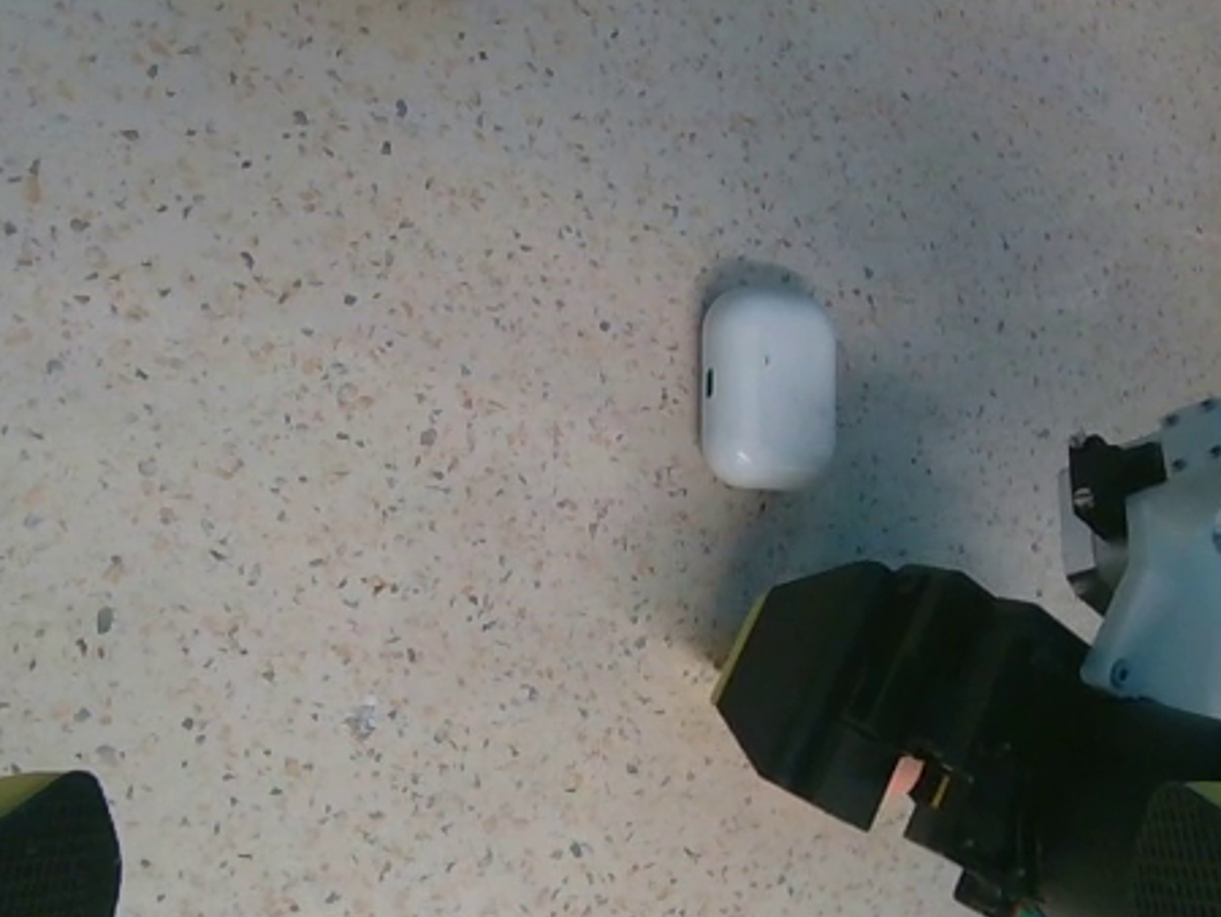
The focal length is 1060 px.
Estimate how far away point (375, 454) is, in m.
0.26
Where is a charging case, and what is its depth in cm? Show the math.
Pixel: (766, 378)
Edge pixels: (767, 288), (767, 489)
Size in the image = 489 - 288 = 201 px
Real size ≈ 5.9 cm
Distance from the camera = focal length × real size / size in the image = 1060 × 5.9 / 201 = 31.1 cm
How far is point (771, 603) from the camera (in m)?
0.29
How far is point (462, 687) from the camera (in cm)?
26.9
